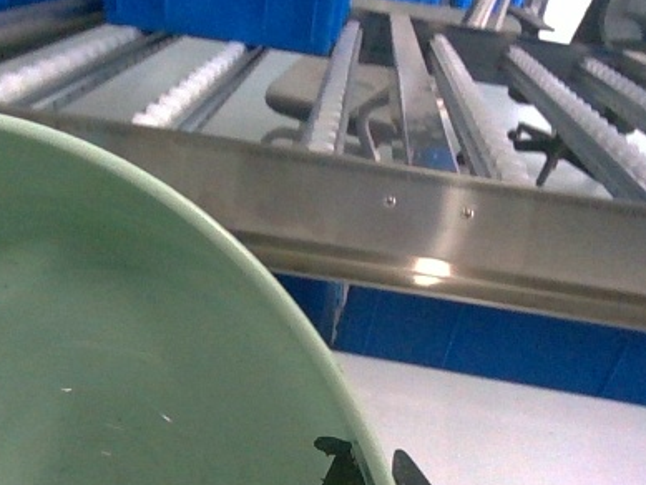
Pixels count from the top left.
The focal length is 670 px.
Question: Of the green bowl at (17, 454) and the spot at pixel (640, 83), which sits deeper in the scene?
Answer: spot at pixel (640, 83)

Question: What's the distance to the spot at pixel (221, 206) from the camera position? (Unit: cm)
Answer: 50.7

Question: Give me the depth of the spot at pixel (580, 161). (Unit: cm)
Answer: 86.0

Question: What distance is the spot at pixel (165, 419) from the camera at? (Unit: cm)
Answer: 10.8

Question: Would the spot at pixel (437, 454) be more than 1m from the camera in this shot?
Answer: nope

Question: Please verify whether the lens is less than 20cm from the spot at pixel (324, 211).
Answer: nope

